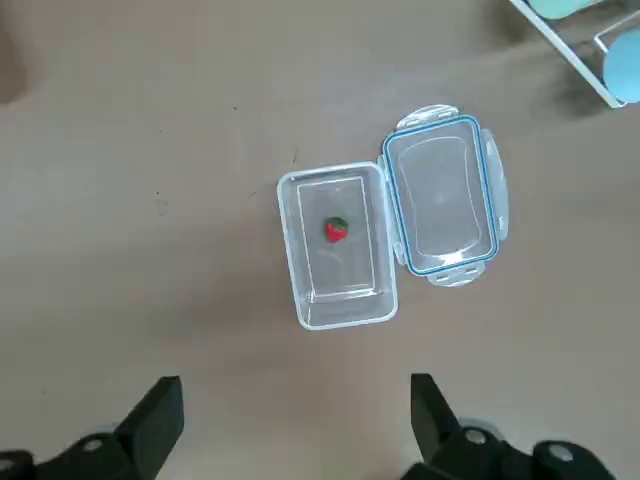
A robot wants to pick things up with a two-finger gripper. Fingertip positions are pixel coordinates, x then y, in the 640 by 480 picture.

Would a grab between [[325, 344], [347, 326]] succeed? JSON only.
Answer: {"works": false, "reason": "finger_hits_object"}

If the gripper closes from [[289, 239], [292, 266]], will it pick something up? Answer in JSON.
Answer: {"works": false, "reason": "too_narrow"}

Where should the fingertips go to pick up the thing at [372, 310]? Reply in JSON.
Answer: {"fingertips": [[280, 254], [301, 251]]}

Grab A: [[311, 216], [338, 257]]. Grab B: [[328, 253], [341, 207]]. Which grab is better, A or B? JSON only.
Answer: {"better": "B", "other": "slips"}

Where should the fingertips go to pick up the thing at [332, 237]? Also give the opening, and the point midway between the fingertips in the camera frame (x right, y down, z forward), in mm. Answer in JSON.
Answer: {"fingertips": [[318, 234], [354, 227]], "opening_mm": 51, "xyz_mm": [21, -15, 536]}

